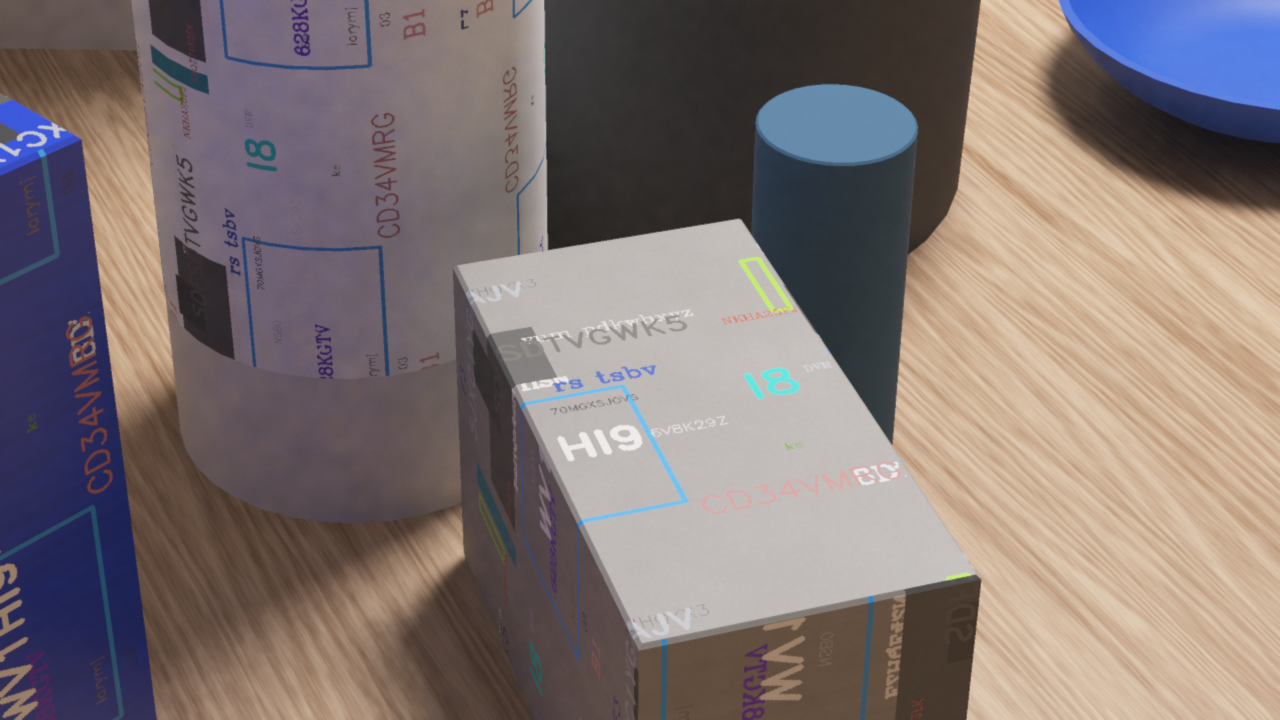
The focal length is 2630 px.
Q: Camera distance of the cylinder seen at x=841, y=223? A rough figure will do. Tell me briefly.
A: Looks like 57 cm.
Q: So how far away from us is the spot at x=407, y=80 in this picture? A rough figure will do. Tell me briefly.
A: 53 cm, roughly.
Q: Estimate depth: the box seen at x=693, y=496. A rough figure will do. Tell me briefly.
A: Approximately 48 cm.
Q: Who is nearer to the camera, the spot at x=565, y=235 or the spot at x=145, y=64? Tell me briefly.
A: The spot at x=145, y=64, by the look of it.
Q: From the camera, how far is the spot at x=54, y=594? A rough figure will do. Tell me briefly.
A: Estimated at 45 cm.
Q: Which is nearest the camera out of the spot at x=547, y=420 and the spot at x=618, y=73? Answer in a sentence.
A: The spot at x=547, y=420 is closest.
